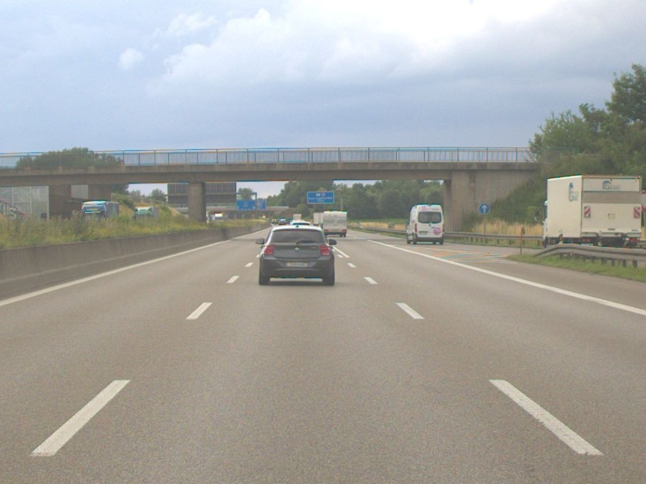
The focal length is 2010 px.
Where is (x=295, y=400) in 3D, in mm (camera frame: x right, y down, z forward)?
(-231, 1344, 17110)

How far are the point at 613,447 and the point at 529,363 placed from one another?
794 cm

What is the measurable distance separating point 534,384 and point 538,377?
771mm

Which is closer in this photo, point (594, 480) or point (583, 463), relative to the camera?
point (594, 480)

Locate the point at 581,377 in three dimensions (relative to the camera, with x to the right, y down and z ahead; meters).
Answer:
(2.54, 1.33, 19.87)

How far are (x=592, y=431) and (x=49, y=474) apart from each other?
14.7 feet

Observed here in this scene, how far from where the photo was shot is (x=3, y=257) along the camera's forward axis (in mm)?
38937

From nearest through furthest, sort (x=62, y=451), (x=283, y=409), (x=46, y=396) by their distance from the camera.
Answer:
(x=62, y=451)
(x=283, y=409)
(x=46, y=396)

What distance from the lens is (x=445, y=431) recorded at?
14798mm

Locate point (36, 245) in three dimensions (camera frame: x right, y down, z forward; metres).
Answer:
(-6.42, 0.08, 45.01)

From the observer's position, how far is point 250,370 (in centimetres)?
2047

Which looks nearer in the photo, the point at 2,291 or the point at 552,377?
the point at 552,377

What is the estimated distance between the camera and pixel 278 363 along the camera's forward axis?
70.1 feet

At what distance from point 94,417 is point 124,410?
0.80 metres

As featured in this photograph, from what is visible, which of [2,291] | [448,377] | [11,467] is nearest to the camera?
[11,467]

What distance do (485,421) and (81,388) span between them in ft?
14.7

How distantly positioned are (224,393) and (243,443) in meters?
3.79

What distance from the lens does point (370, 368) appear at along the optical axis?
20.9 metres

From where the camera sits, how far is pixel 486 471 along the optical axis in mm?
12346

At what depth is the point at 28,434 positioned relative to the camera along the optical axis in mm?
14448

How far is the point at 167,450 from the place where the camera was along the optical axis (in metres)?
13.5

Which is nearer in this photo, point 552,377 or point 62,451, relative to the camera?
point 62,451

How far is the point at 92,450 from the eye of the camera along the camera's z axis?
13491mm
